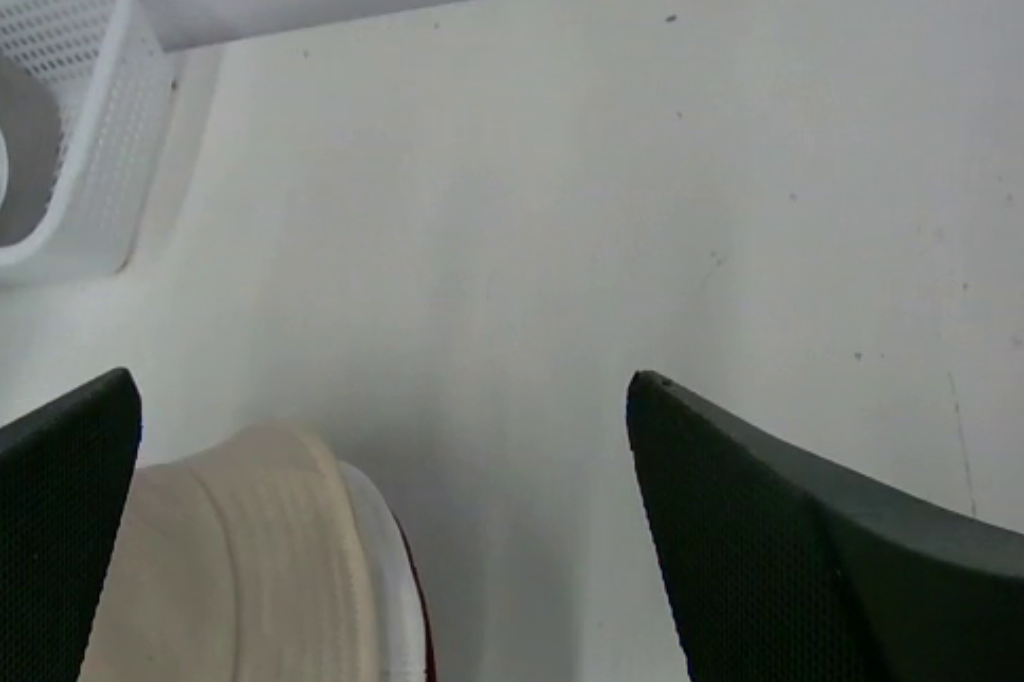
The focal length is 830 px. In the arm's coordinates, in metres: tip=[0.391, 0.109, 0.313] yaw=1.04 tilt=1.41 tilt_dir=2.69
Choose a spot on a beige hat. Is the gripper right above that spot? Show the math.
Beige hat: at (229, 668)
Going straight down, the gripper lands at: (664, 601)
Error right in the image ≈ -0.101 m
Error up in the image ≈ -0.038 m
Image right, in the arm's axes = (cos(yaw), sin(yaw)) = (cos(1.04), sin(1.04)) = (0.506, 0.862)
Image up, in the arm's axes = (-sin(yaw), cos(yaw)) = (-0.862, 0.506)
Move = error right * image right + error up * image up = -0.101 * (0.506, 0.862) + (-0.038) * (-0.862, 0.506) = (-0.018, -0.106) m
Target = tip + move = (0.391, 0.109) + (-0.018, -0.106) = (0.373, 0.003) m
Length of the move = sqrt((-0.018)^2 + (-0.106)^2) = 0.108 m
Lined up (within 0.02 m)? 0.108 >= 0.02, so no
